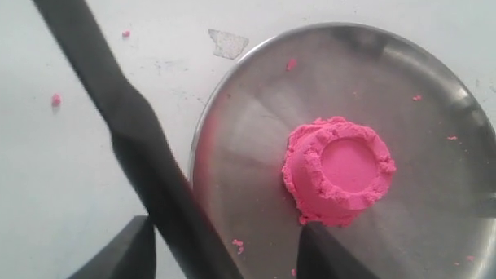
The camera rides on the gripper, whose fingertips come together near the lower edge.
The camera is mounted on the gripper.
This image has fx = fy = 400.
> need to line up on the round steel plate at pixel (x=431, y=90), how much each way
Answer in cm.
In the plane normal to the approach direction, the tool must move to align with the round steel plate at pixel (x=431, y=90) by 15.7 centimetres to the right and 1.3 centimetres up.
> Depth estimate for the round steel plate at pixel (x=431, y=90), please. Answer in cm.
Along the camera's viewing axis, the round steel plate at pixel (x=431, y=90) is 31.6 centimetres out.
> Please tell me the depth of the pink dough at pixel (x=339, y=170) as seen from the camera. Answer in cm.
Along the camera's viewing axis, the pink dough at pixel (x=339, y=170) is 25.5 centimetres out.
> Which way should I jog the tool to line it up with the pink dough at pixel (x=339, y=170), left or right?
To grasp the pink dough at pixel (x=339, y=170), the jaws have to slide right.
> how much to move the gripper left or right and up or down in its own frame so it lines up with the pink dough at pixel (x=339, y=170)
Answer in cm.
The in-plane displacement from the gripper axis to the pink dough at pixel (x=339, y=170) amounts to 6.9 centimetres to the right and 2.3 centimetres down.
